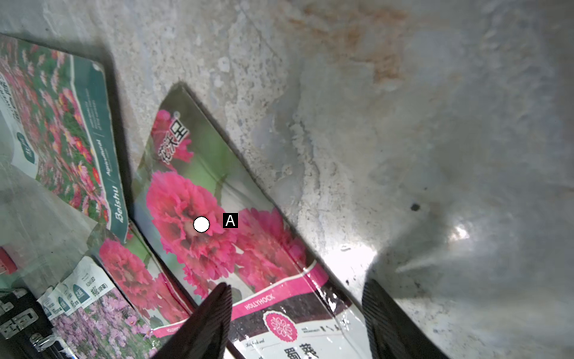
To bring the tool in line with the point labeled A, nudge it left.
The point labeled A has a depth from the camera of 121 mm.
